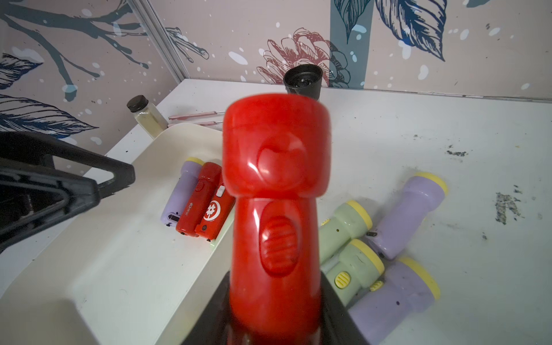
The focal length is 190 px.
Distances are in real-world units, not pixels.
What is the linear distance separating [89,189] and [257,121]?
115mm

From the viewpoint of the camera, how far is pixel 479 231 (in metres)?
0.25

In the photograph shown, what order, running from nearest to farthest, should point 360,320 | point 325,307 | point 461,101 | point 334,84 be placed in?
point 325,307 < point 360,320 < point 461,101 < point 334,84

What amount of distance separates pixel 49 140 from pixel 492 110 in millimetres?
605

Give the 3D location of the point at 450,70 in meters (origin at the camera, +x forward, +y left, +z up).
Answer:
(0.389, -0.354, 0.187)

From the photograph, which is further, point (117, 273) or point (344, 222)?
point (117, 273)

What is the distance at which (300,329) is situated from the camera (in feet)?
0.20

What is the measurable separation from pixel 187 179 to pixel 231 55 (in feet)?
1.36

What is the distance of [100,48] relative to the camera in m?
0.53

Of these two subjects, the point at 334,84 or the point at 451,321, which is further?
the point at 334,84

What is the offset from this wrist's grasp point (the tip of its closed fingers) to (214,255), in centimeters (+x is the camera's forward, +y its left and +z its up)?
(13.4, 7.1, -4.3)

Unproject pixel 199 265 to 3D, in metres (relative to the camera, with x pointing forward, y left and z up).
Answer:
(0.298, 0.116, -0.137)

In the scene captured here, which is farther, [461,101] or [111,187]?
[461,101]

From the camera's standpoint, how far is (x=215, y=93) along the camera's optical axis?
23.13 inches

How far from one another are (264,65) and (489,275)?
0.59 metres

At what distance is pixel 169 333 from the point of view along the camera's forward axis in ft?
0.65

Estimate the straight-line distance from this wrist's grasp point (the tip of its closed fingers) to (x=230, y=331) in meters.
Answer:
0.04

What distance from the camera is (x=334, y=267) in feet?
0.76

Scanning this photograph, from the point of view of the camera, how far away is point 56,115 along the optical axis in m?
0.48

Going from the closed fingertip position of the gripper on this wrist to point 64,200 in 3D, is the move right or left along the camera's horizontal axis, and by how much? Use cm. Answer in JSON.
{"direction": "left", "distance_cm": 11.8}

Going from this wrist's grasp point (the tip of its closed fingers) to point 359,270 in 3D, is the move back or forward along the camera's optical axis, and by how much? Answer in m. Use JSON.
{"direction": "forward", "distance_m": 0.121}

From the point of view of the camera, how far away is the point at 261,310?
0.06 meters

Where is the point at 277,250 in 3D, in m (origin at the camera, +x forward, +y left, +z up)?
(0.062, -0.001, -0.024)

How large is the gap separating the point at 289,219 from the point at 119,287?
385mm

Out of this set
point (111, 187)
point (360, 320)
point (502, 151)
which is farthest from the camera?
point (502, 151)

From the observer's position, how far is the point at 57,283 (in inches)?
11.99

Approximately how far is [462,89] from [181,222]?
59.0 centimetres
